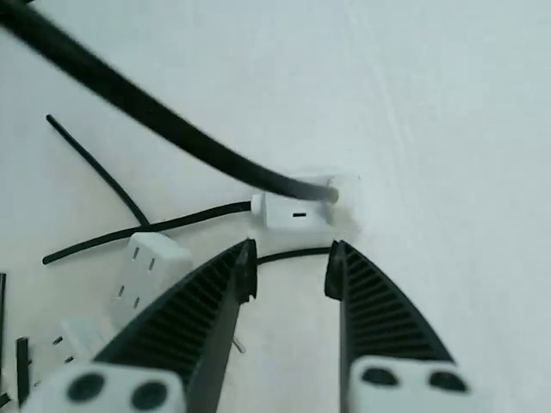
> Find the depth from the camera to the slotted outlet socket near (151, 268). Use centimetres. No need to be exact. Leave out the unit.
19
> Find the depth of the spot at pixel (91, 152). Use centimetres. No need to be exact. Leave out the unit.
24
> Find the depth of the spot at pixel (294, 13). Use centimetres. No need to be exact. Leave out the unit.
22
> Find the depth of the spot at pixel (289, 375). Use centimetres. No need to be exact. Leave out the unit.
20
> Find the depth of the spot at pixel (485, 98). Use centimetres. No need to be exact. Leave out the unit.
19
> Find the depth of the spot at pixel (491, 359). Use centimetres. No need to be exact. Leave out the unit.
18
